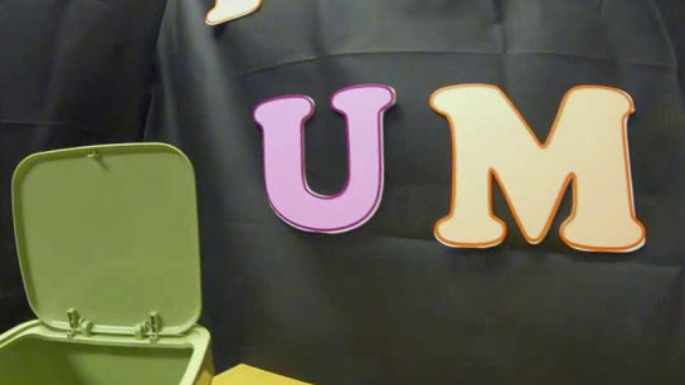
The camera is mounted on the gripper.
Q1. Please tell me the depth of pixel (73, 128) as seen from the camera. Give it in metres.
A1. 0.877 m.

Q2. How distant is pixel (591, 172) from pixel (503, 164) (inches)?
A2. 5.9 in.

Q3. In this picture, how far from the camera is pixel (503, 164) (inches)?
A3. 25.2 in.

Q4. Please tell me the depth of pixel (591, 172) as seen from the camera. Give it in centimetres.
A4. 57.7 cm.

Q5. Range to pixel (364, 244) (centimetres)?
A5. 72.4 cm.

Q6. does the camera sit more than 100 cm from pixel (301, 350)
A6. No.

